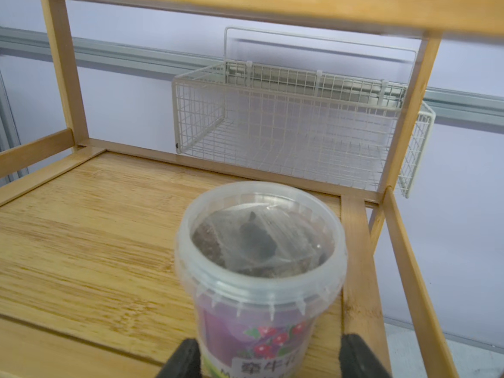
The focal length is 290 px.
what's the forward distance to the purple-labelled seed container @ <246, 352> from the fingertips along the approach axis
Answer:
0.006 m or so.
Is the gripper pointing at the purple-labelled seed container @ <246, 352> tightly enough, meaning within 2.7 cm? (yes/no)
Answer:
Yes.
